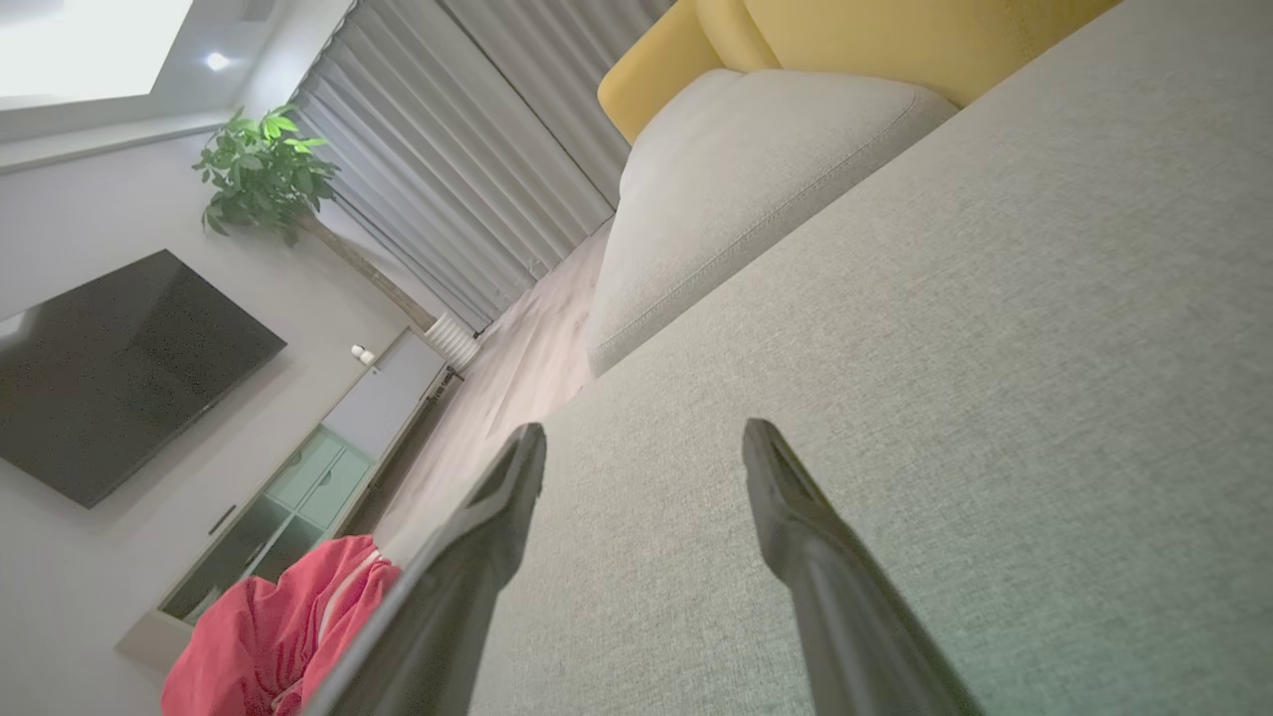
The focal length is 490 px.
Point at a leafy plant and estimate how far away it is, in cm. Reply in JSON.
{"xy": [263, 173], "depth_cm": 279.8}
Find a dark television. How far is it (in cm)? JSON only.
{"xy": [109, 367], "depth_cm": 194.6}
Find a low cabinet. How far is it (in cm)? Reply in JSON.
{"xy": [329, 448], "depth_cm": 226.3}
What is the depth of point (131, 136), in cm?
259.5
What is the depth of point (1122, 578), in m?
0.123
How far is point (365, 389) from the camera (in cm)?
257.8
